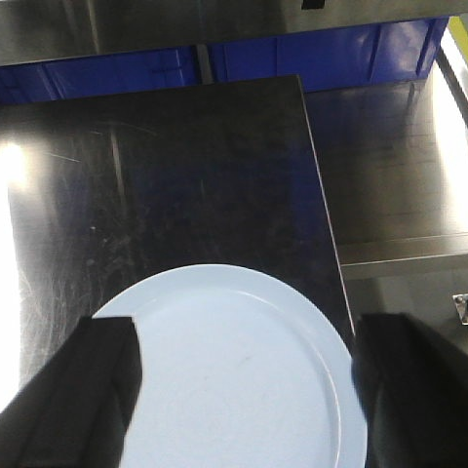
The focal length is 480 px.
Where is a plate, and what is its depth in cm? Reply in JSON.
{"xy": [248, 385], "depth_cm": 29.6}
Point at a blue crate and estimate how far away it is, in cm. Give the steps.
Position in the image: (360, 56)
Edges: (214, 72), (436, 47)
Apparent size = sqrt((436 - 214)^2 + (72 - 47)^2) = 223 px
Physical size: about 43.1 cm
Depth = focal length * physical size / apparent size = 480 * 43.1 / 223 = 92.8 cm
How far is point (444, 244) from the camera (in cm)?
79.8
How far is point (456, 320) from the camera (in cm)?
106.1
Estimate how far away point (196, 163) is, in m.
0.409
